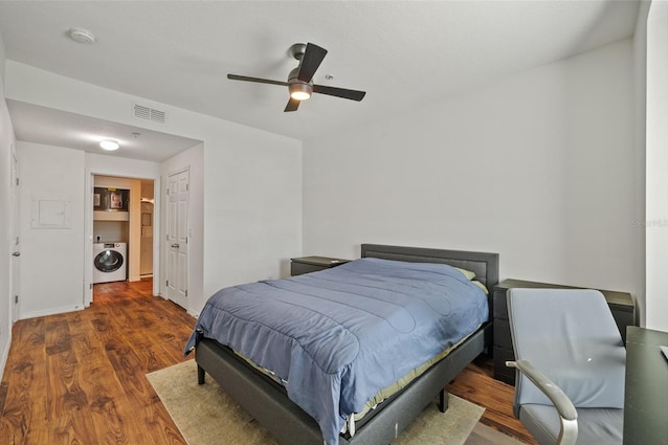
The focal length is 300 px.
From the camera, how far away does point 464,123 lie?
333 centimetres

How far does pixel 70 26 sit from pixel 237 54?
115cm

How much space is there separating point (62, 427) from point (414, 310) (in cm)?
240

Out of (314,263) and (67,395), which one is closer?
(67,395)

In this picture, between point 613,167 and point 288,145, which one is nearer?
point 613,167

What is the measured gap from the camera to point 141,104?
341 cm

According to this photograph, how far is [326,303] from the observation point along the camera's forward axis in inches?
83.7

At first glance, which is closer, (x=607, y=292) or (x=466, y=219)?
(x=607, y=292)

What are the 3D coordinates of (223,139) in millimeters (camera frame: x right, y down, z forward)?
(-1526, -1140, 4198)

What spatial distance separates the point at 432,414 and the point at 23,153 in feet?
18.5

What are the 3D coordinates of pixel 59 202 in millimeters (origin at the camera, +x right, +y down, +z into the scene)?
(-3887, -279, 4297)

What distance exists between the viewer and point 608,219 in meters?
2.48

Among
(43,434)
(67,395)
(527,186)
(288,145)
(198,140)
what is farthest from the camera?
(288,145)

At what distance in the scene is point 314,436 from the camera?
4.72ft

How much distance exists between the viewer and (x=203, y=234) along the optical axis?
4046 mm

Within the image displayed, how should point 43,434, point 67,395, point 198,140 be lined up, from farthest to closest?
point 198,140 > point 67,395 > point 43,434

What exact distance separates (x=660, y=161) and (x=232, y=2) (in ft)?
9.55

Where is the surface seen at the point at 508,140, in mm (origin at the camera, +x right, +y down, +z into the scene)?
(1735, -811, 3025)

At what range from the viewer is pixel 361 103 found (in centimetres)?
360

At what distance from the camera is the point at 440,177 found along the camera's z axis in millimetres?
3521

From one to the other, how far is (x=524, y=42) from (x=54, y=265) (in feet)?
20.1

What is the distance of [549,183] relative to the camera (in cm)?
277

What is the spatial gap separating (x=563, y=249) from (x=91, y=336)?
4.97 meters
